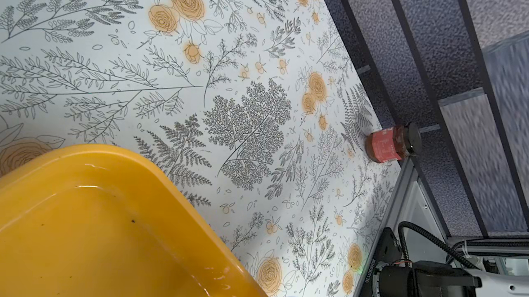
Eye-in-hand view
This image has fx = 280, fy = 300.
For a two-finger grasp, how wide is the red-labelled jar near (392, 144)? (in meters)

0.054 m

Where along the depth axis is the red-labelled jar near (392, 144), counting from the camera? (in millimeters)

479 mm

